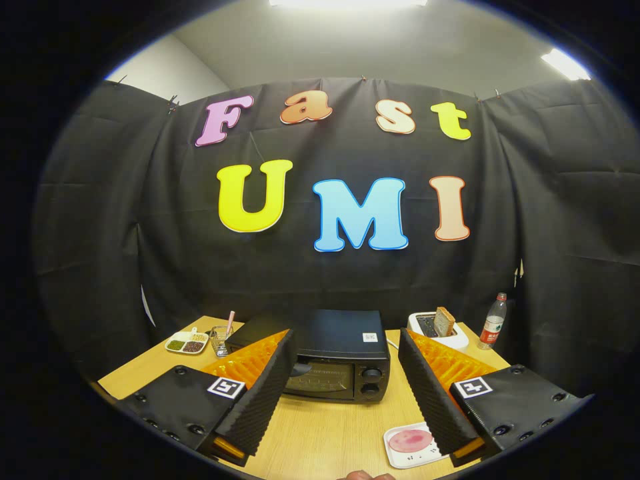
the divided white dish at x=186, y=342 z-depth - 20.6 in
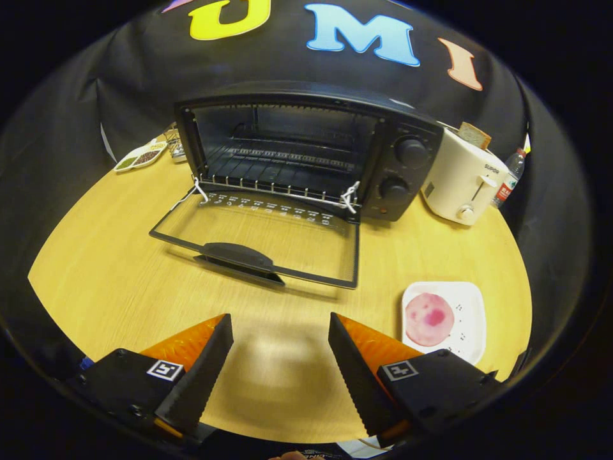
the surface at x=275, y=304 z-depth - 8.1 in
